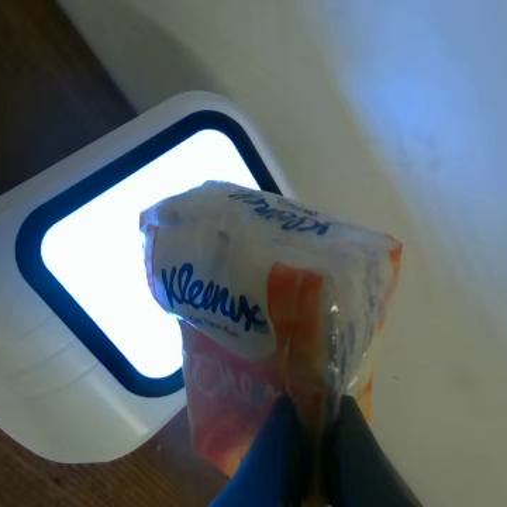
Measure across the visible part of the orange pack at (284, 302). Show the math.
True span ≈ 5.6 cm
Edge pixels: (254, 190), (320, 430)
Span in the image = √((320 - 254)² + (430 - 190)²) = 249 px
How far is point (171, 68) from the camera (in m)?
0.220
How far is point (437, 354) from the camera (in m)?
0.265
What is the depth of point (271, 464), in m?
0.065
